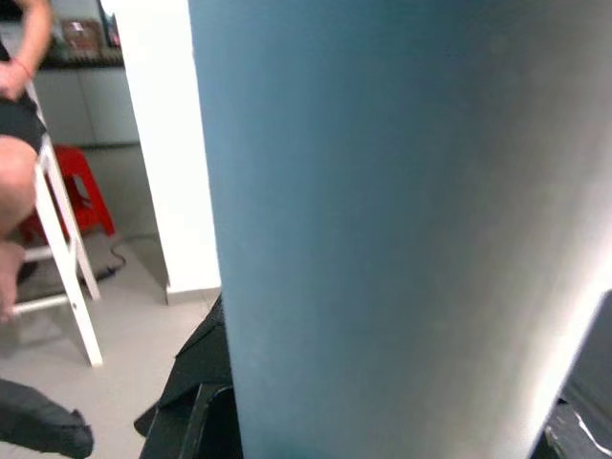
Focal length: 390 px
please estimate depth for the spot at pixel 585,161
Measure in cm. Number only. 3.9
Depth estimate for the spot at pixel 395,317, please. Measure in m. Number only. 0.047
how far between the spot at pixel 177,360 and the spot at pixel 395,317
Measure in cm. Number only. 4.8
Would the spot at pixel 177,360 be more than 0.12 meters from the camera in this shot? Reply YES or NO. NO.
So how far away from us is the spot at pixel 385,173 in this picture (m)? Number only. 0.040
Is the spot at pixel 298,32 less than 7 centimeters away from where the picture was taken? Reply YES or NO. YES.
